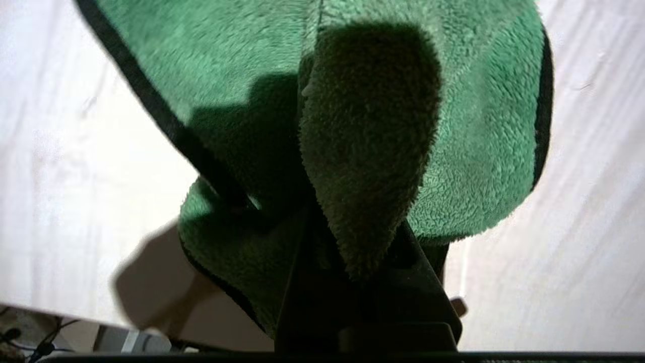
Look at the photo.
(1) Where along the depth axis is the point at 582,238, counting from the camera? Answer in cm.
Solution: 16.7 centimeters
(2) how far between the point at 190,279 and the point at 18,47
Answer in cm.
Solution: 11.8 centimeters
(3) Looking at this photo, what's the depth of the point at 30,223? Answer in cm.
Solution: 14.3 centimeters
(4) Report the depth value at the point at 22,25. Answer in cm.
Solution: 12.7 centimeters
